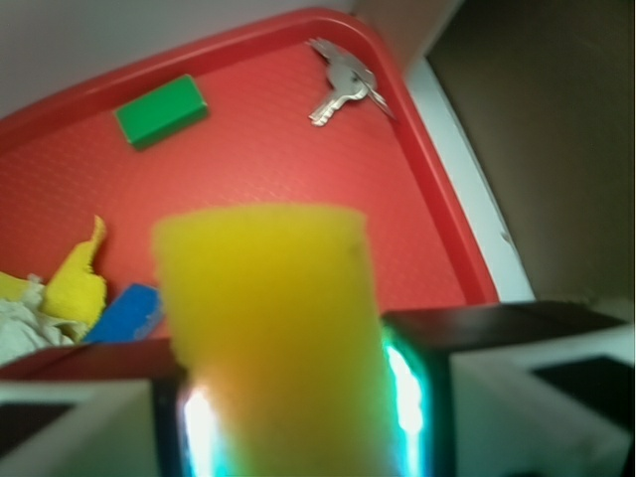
sensor-to-surface at [332, 46] distance: 26.3 centimeters
distance from camera to the surface at [437, 184]: 24.7 centimeters
camera-nearest of the surface at [174, 23] and the surface at [556, 128]: the surface at [556, 128]
camera depth of the surface at [424, 178]: 25.5 centimeters
